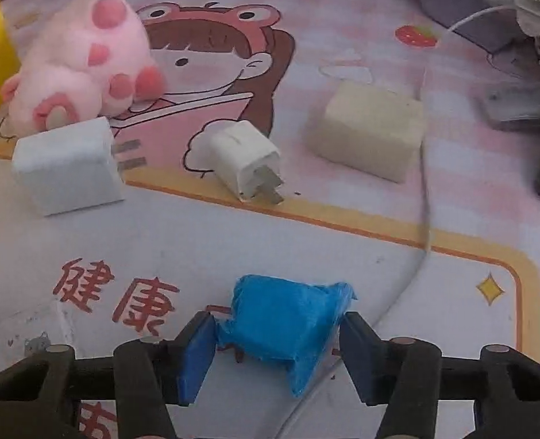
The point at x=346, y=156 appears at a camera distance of two hundred twenty-one millimetres.
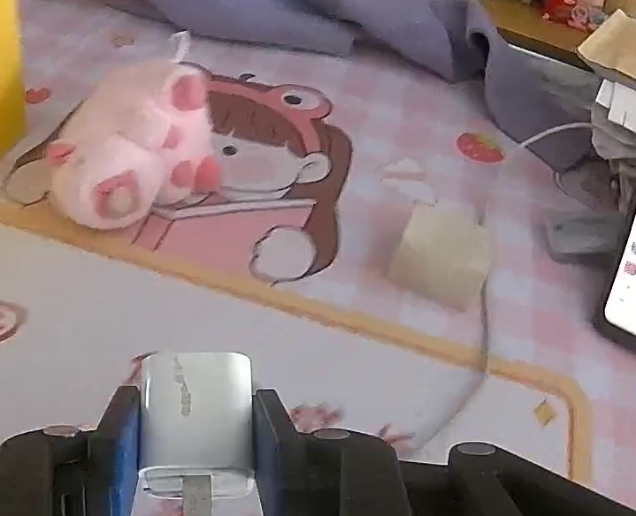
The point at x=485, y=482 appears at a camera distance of eighty-three millimetres.
